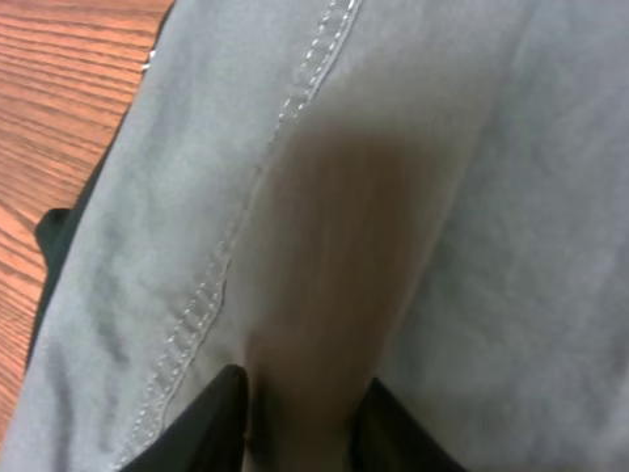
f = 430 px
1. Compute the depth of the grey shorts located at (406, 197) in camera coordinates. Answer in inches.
3.7 inches
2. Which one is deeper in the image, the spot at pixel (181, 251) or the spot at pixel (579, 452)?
the spot at pixel (181, 251)
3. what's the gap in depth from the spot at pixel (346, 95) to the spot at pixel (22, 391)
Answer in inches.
1.3 inches
